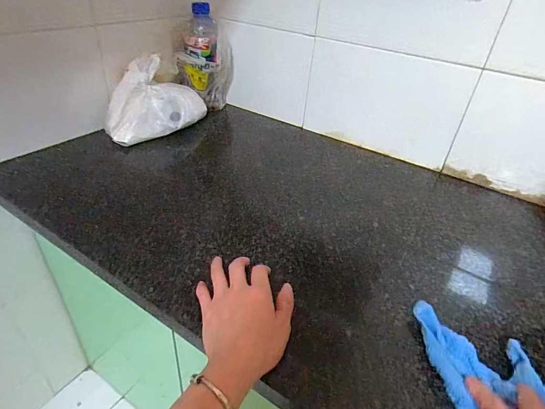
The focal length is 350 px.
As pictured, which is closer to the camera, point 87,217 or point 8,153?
point 87,217

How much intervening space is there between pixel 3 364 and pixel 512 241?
111.9cm

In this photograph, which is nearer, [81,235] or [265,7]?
[81,235]

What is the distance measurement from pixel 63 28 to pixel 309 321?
0.693 meters

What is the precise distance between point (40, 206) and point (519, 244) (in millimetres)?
761

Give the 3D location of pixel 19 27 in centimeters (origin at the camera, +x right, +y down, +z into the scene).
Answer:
(-42.1, -29.4, 57.5)

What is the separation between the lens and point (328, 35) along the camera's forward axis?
735mm

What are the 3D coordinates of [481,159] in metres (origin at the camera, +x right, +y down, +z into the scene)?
(0.404, -0.087, 0.671)

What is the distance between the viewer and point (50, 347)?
92.8 cm

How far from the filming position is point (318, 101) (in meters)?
0.818

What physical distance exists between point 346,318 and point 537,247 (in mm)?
371

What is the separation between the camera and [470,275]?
1.574 ft

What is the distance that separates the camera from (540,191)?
0.641 m

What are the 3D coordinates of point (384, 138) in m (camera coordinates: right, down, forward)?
(0.249, -0.147, 0.772)

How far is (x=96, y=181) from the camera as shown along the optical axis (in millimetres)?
590

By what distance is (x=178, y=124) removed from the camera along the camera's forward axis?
76.0 cm

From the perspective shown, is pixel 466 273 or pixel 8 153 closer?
pixel 466 273

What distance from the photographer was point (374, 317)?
412mm

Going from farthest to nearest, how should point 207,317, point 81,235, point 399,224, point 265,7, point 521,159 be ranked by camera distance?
point 265,7 > point 521,159 > point 399,224 > point 81,235 > point 207,317

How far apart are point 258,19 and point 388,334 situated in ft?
2.480

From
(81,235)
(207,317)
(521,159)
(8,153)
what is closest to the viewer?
(207,317)

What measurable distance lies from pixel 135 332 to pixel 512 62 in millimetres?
1128

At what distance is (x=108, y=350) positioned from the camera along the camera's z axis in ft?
3.342
